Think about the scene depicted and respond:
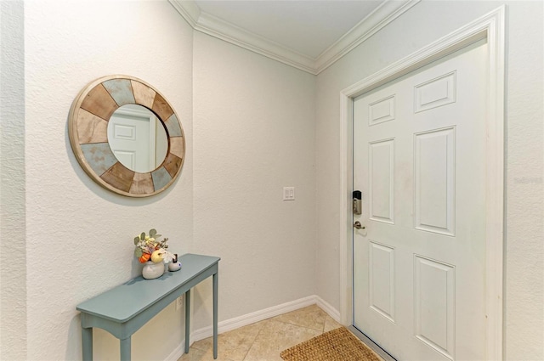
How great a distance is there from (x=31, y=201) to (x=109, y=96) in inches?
21.3

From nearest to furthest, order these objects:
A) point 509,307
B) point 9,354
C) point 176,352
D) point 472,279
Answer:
1. point 9,354
2. point 509,307
3. point 472,279
4. point 176,352

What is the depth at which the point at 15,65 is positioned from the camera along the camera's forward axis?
749mm

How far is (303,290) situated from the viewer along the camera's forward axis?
2082mm

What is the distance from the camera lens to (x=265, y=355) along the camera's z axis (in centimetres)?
148

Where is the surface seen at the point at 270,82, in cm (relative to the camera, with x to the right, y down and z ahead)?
(-1, -87, 191)

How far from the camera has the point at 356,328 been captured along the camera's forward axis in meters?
1.75

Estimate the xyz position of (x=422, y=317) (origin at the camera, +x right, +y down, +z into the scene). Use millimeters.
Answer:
(925, 839, 1320)

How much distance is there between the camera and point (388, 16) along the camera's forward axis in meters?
1.43

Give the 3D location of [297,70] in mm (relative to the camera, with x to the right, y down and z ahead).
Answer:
(238, -1042, 2045)

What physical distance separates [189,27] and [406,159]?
1750 millimetres

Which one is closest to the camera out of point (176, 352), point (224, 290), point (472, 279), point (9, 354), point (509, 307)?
point (9, 354)

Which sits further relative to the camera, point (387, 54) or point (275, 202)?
point (275, 202)

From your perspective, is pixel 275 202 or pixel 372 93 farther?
pixel 275 202

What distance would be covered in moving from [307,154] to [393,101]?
2.76ft

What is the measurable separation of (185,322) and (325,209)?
56.0 inches

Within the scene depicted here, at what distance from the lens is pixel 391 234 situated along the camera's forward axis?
1.50 metres

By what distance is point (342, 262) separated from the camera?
5.92 feet

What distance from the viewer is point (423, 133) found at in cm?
131

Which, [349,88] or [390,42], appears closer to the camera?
[390,42]

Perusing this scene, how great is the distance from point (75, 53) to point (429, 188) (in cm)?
190

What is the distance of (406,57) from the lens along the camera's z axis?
1331 mm

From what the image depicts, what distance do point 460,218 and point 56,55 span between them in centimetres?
200
